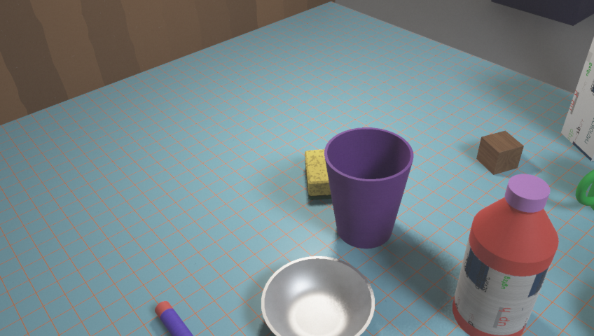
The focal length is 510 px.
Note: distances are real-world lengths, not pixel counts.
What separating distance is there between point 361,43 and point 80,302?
0.664m

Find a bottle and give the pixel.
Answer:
[506, 260]

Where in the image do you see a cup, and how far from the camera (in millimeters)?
(367, 199), 503 millimeters

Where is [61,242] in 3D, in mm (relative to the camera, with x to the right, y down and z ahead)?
(-272, 86, 591)

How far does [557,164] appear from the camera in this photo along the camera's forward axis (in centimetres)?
66.0

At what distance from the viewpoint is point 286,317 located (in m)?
0.492

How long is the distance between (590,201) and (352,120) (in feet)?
1.076

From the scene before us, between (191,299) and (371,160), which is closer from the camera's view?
(191,299)

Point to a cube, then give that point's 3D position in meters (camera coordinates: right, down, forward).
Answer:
(499, 152), at (0.248, -0.019, 0.627)

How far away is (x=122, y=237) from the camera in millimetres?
592

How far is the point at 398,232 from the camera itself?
0.580m

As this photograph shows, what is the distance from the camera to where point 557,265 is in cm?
53.4

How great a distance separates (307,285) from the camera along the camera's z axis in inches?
20.38

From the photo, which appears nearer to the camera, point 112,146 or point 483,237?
point 483,237

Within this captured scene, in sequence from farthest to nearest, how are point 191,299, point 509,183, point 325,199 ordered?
point 325,199 → point 191,299 → point 509,183

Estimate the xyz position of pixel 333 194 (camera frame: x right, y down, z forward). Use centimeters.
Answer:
(3.8, 2.7, 53.4)

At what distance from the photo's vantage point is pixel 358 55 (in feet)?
3.019

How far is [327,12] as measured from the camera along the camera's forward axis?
1077 millimetres

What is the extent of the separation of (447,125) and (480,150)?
8.7 cm

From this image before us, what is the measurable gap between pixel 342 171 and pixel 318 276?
12.1 centimetres

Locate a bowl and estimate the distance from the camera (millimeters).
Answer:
(317,299), 509 millimeters
